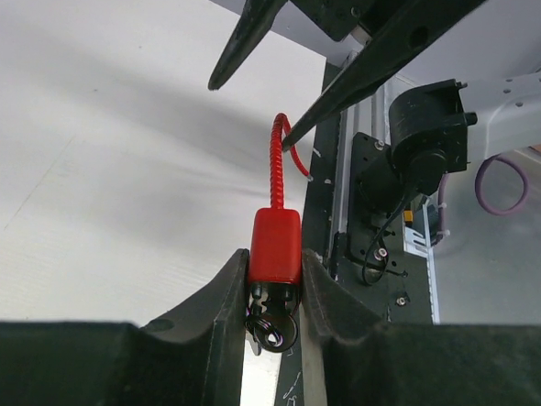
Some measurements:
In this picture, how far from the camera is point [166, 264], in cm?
~30.6cm
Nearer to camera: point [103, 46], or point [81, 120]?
point [81, 120]
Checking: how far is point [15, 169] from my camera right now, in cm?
~30.4cm
